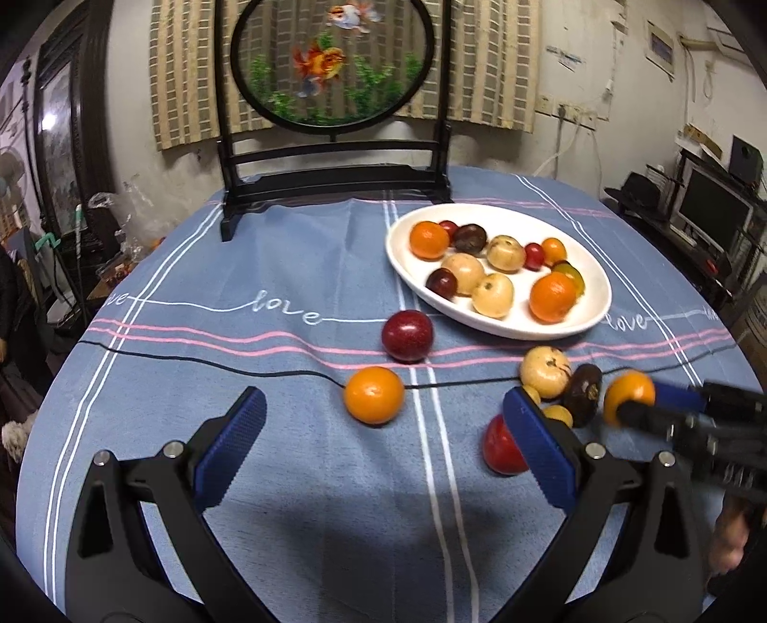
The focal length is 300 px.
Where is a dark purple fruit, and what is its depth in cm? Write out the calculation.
Pixel: (440, 282)
Opposite edges: (430, 274), (456, 290)
Apparent size = sqrt((456 - 430)**2 + (290 - 274)**2) = 31 px
True size ~ 2.6 cm
Depth = focal length * true size / apparent size = 300 * 2.6 / 31 = 25.2 cm
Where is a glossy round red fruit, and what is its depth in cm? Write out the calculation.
Pixel: (408, 331)
Opposite edges: (381, 336), (433, 336)
Apparent size = 433 - 381 = 52 px
True size ~ 3.8 cm
Depth = focal length * true size / apparent size = 300 * 3.8 / 52 = 21.9 cm
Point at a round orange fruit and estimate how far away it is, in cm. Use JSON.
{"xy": [552, 295], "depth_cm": 22.4}
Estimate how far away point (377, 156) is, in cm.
100.8
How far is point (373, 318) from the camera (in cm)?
26.0
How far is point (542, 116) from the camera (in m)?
0.878
